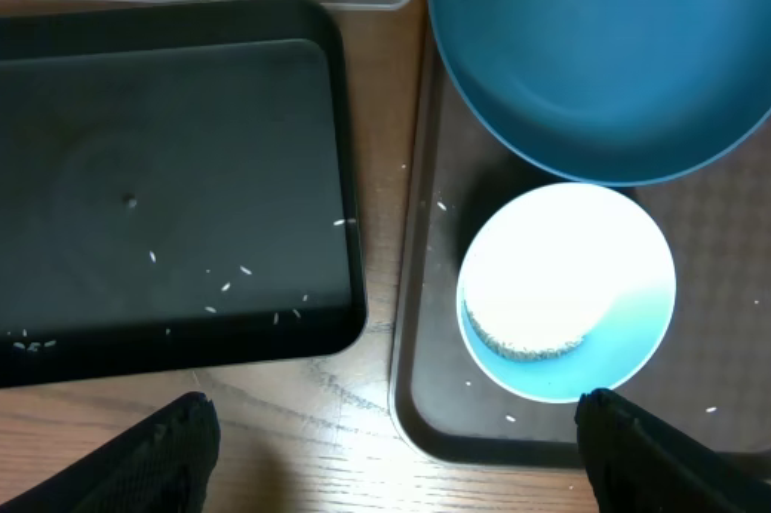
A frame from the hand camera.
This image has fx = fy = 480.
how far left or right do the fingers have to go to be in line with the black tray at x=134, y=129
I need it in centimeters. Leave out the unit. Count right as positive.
-15.1
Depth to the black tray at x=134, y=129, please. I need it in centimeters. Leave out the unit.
27.8
